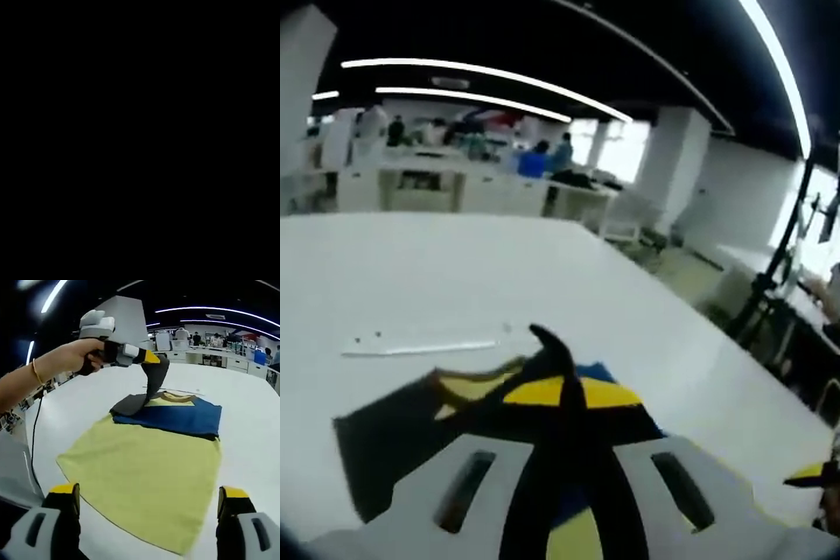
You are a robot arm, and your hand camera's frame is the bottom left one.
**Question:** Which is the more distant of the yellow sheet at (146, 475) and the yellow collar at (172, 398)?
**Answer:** yellow collar

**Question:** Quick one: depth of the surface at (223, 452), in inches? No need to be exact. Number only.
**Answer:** 8

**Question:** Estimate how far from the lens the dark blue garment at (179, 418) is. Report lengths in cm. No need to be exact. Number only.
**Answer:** 32

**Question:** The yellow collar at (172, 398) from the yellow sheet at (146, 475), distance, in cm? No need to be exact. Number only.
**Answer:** 29

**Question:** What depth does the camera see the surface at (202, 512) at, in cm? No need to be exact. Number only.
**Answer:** 13

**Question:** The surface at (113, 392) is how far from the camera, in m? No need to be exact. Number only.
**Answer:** 0.59

